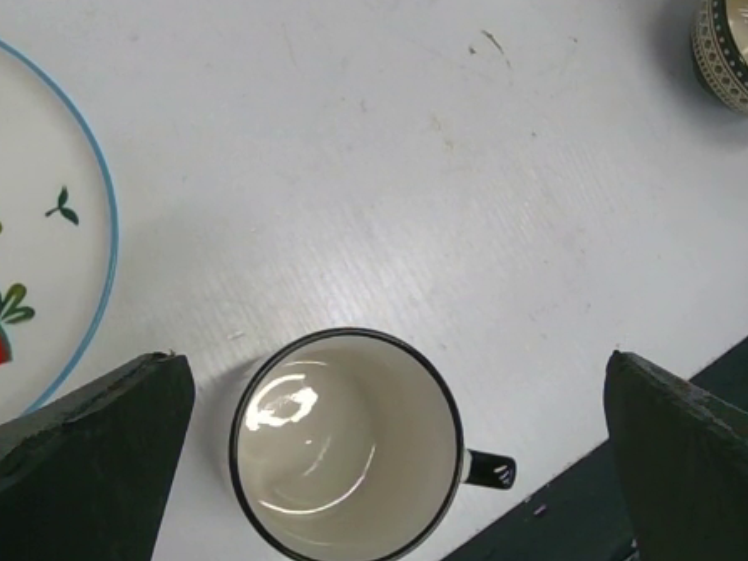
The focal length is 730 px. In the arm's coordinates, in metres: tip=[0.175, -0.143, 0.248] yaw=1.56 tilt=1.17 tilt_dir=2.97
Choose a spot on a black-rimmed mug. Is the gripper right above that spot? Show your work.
Black-rimmed mug: at (352, 461)
Going straight down, the gripper lands at: (237, 427)
Error right in the image ≈ 0.050 m
Error up in the image ≈ -0.015 m
Image right, in the arm's axes = (cos(yaw), sin(yaw)) = (cos(1.56), sin(1.56)) = (0.011, 1.000)
Image up, in the arm's axes = (-sin(yaw), cos(yaw)) = (-1.000, 0.011)
Move = error right × image right + error up × image up = 0.050 × (0.011, 1.000) + (-0.015) × (-1.000, 0.011) = (0.016, 0.050) m
Goal = tip + move = (0.175, -0.143) + (0.016, 0.050) = (0.191, -0.093) m
Distance to move = √(0.016² + 0.050²) = 0.052 m
Lined up (within 0.02 m)? 0.052 ≥ 0.02, so no
